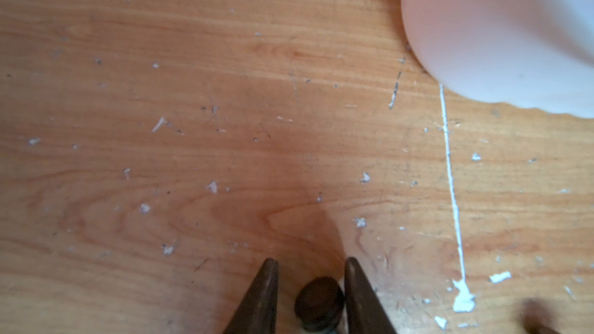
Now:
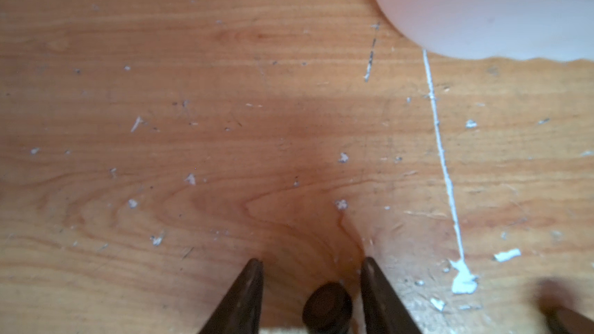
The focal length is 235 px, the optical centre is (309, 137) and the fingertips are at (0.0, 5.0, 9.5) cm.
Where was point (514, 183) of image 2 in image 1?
[508, 212]
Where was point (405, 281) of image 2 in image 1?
[414, 299]
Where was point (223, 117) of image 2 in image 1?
[253, 127]
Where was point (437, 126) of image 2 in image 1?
[448, 156]
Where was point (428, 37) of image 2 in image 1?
[454, 78]
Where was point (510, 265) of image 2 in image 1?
[502, 286]
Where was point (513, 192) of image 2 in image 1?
[507, 220]
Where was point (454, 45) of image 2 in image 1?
[477, 87]
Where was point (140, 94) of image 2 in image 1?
[166, 94]
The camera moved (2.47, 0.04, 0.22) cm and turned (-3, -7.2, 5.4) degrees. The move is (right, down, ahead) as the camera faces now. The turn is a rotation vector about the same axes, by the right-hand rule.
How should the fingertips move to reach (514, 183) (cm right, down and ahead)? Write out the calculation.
Same point in image 1: (508, 212)
Lens distortion: small
Corrected for the turn = (508, 212) rotated by (3, 7.2, -5.4) degrees = (568, 185)
Disparity in x = 568 - 514 = 54 px
Pixels from centre = 568 - 309 = 259 px
Depth = (focal length * move right - pixels from centre * move ahead) / disparity = (235 * 2.47 - 259 * 0.22) / 54 = (580.45 - 56.98) / 54 = 523.47 / 54 = 9.7 cm
Right of the camera = (x - centre x) * depth / focal length = (514 - 309) * 9.7 / 235 = 8.5 cm
Down from the camera = (y - centre y) * depth / focal length = (183 - 137) * 9.7 / 235 = 1.9 cm
From the fingertips = (right, down, depth) - fingertips = (8.5, 1.9, 9.7) - (0.0, 5.0, 9.5) = (8.5, -3.1, 0.2) cm
Between the fingers? no
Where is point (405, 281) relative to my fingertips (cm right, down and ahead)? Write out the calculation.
Same point in image 1: (414, 299)
Lens distortion: small
Corrected for the turn = (414, 299) rotated by (3, 7.2, -5.4) degrees = (463, 280)
Disparity in x = 463 - 405 = 58 px
Pixels from centre = 463 - 309 = 154 px
Depth = (focal length * move right - pixels from centre * move ahead) / disparity = (235 * 2.47 - 154 * 0.22) / 58 = (580.45 - 33.88) / 58 = 546.57 / 58 = 9.4 cm
Right of the camera: about 3.9 cm
Down from the camera: about 5.4 cm
From the fingertips = (right, down, depth) - fingertips = (3.9, 5.4, 9.4) - (0.0, 5.0, 9.5) = (3.9, 0.4, -0.1) cm
Between the fingers? maybe
